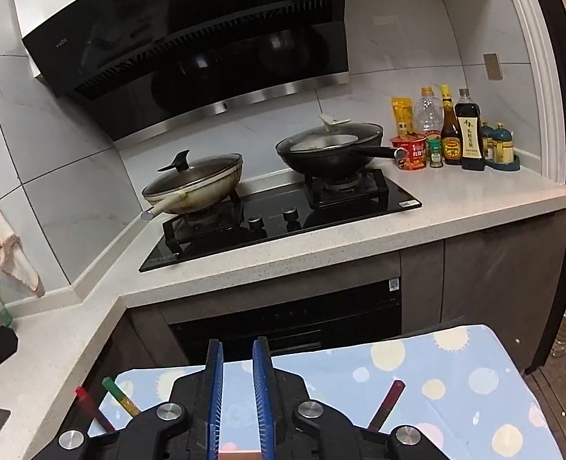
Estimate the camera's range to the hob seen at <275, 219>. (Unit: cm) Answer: Roughly 87.6 centimetres.
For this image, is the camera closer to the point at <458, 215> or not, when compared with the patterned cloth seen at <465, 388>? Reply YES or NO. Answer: NO.
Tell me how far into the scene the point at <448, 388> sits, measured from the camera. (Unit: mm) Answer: Roughly 349 millimetres.
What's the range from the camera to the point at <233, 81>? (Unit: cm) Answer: Roughly 97.1 centimetres.
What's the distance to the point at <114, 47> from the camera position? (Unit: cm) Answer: Roughly 68.4 centimetres.
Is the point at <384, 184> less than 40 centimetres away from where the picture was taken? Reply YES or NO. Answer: NO.
